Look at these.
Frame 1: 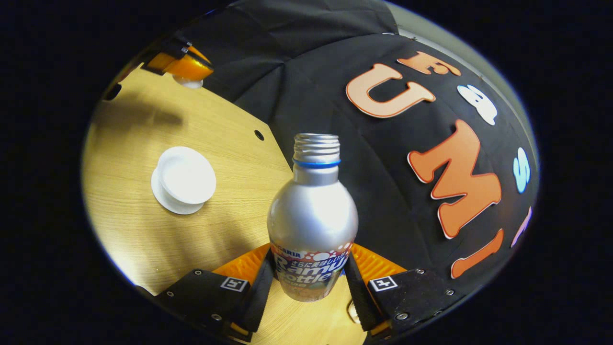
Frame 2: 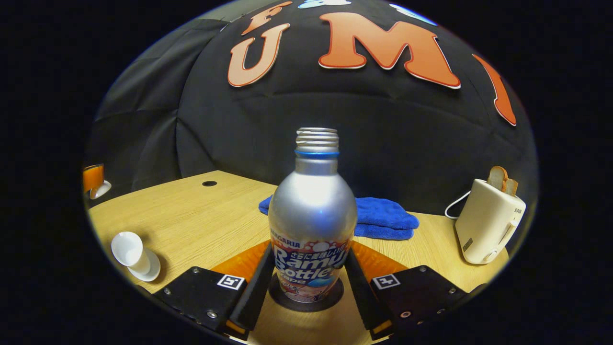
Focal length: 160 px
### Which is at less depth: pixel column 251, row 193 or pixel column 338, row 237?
pixel column 338, row 237

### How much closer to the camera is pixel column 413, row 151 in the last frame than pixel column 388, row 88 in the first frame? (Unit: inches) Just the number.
4.6

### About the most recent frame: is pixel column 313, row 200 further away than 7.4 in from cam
no

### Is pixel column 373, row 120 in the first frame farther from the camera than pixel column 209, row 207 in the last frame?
yes

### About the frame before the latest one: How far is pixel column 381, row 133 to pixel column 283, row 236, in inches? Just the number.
17.6

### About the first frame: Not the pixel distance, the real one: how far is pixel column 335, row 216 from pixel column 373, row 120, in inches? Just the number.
17.6

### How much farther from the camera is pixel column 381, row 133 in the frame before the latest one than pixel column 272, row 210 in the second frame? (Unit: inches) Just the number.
12.8

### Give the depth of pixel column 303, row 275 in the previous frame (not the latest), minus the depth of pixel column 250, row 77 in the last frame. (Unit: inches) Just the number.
-10.1

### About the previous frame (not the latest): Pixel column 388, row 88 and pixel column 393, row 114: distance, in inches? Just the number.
5.0

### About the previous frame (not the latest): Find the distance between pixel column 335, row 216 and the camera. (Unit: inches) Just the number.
3.2

